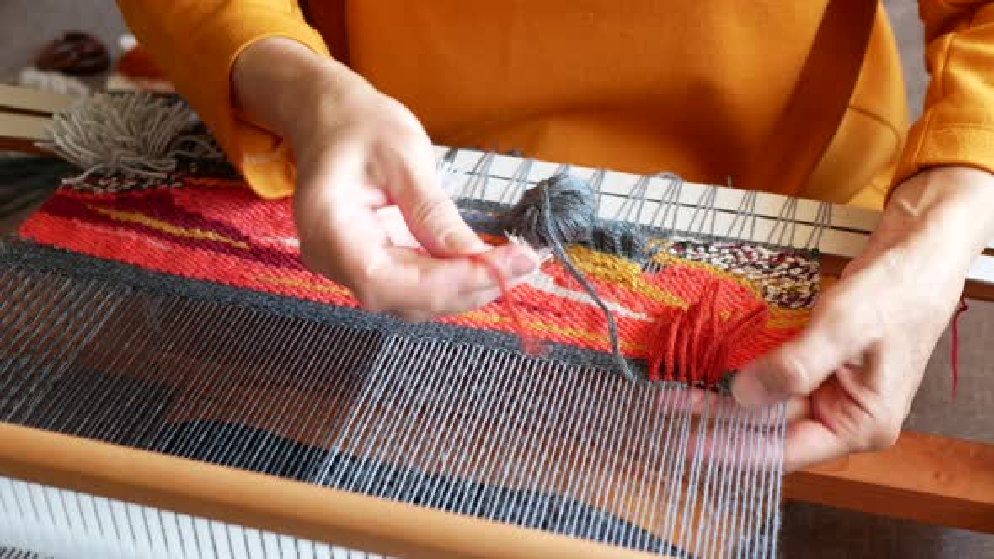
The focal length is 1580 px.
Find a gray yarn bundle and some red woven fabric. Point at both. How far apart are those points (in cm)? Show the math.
Gray yarn bundle: at (575, 226), depth: about 90.1 cm
Red woven fabric: at (546, 307), depth: about 88.3 cm
Difference across the image: about 4.9 cm
Depth difference = 90.1 - 88.3 = 1.8 cm
Straight-line distance = sqrt(difference across the image^2 + depth difference^2) = sqrt(4.9^2 + 1.8^2) = 5.2 cm
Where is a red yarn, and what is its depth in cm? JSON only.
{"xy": [700, 340], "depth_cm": 85.0}
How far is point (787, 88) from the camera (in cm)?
100.9
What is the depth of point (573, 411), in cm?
83.2
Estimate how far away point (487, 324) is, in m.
0.875
